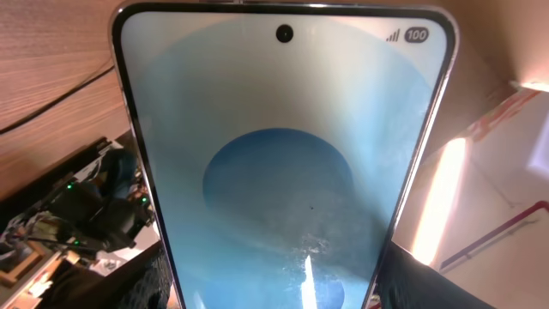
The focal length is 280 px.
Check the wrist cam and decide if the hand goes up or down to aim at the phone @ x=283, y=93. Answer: up
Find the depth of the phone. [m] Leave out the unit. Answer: 0.063
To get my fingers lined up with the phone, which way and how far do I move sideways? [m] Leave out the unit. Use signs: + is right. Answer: +0.003
